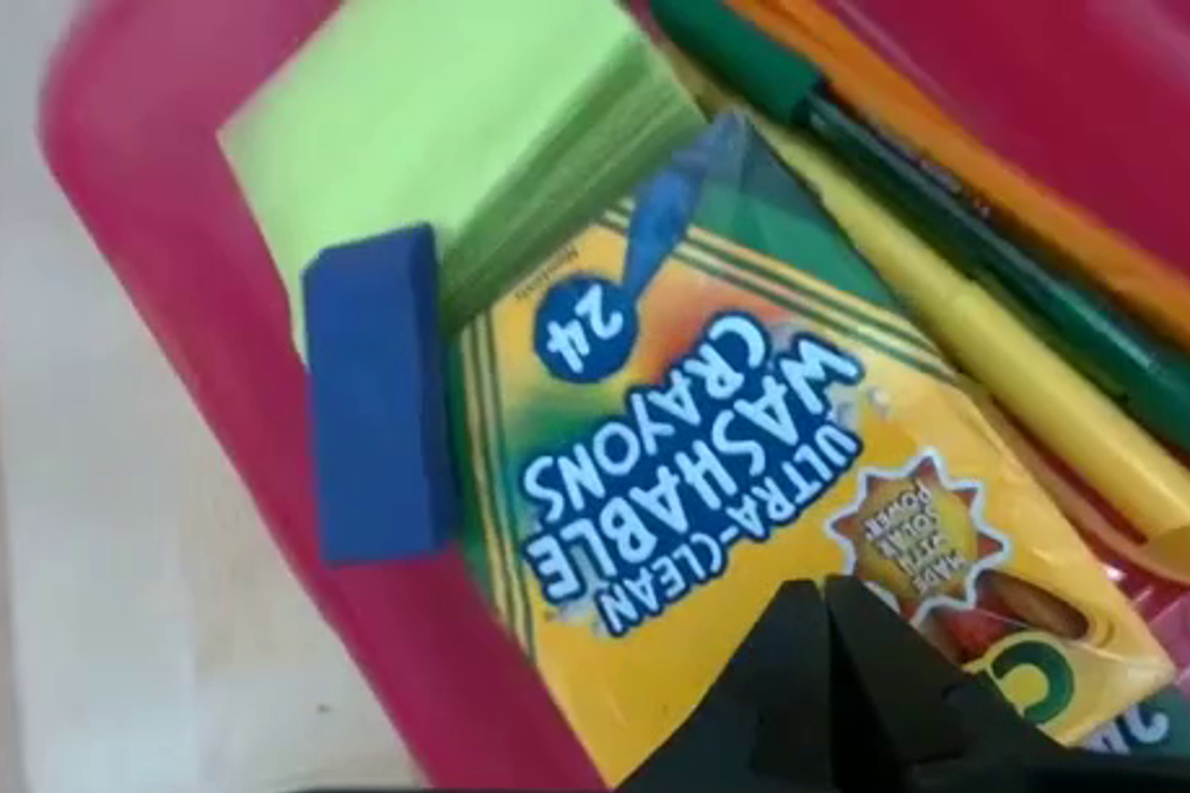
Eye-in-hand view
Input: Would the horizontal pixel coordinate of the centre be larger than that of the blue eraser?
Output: yes
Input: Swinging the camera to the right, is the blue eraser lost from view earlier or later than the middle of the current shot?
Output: earlier
